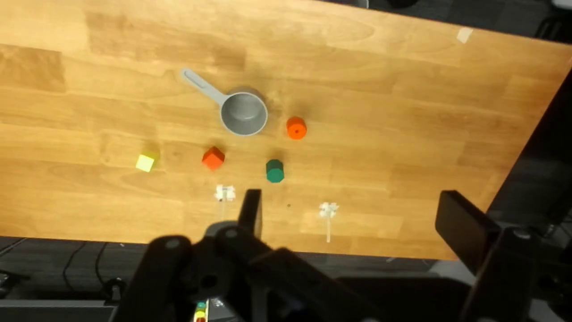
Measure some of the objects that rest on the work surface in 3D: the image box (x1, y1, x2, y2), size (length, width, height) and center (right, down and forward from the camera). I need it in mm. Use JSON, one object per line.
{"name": "orange cylinder block", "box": [286, 117, 307, 140], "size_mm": [35, 33, 42], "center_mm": [18, -69, 657]}
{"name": "gray measuring cup", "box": [181, 68, 268, 136], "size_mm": [165, 88, 60], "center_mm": [-101, -119, 605]}

